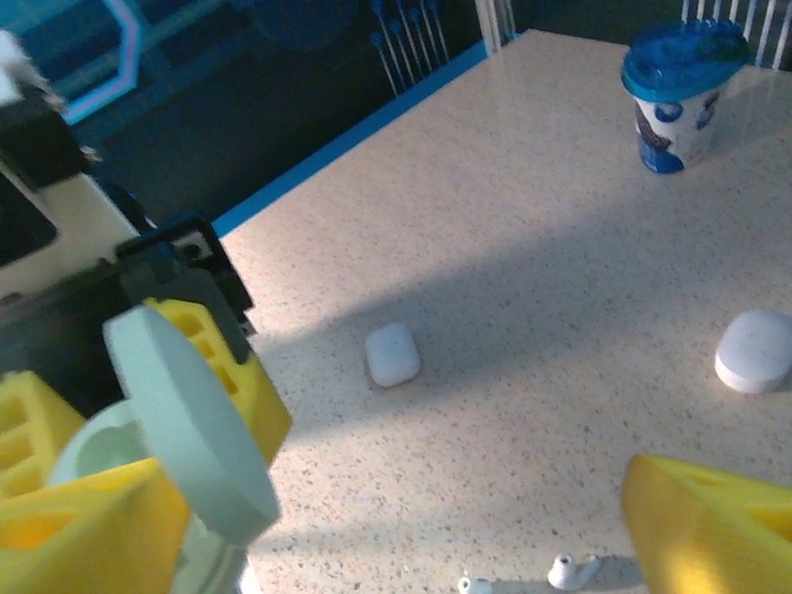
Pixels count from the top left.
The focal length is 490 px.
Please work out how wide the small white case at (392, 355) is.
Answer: about 1.8 inches
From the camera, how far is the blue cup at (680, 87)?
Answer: about 15.7 inches
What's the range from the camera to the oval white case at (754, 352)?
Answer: about 12.3 inches
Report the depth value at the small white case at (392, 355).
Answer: about 16.5 inches
